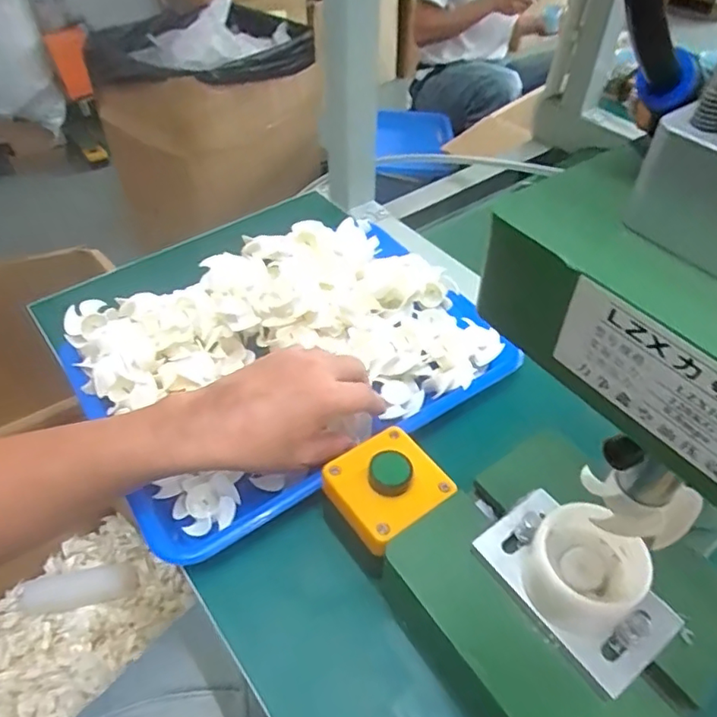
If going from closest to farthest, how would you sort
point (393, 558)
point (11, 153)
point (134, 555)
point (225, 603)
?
point (393, 558) → point (225, 603) → point (134, 555) → point (11, 153)

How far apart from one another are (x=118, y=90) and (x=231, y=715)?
4.828 ft

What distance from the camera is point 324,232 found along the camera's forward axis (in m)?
0.55

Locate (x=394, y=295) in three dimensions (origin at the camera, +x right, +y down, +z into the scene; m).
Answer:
(0.034, -0.059, 0.530)

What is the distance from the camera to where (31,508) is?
0.34 m

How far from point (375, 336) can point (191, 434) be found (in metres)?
0.20

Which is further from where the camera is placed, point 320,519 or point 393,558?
point 320,519

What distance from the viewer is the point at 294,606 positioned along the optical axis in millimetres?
381

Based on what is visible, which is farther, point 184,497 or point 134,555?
point 134,555

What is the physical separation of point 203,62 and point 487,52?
986 millimetres

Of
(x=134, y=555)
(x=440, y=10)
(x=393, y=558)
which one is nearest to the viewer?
(x=393, y=558)

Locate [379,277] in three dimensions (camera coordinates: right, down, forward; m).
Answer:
(0.019, -0.075, 0.528)

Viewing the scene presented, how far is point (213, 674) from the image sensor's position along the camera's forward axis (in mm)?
497

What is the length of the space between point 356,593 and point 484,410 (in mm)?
187

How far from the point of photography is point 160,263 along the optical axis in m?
0.61

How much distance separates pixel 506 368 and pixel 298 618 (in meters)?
0.26

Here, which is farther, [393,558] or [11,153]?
[11,153]

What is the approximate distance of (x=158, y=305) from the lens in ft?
1.59

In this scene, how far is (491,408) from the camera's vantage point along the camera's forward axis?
1.591 feet

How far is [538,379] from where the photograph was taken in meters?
0.49

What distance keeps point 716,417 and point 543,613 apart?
0.21 meters

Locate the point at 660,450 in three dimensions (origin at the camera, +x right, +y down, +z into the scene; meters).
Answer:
(0.077, 0.023, 0.146)

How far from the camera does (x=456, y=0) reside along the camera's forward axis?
68.28 inches
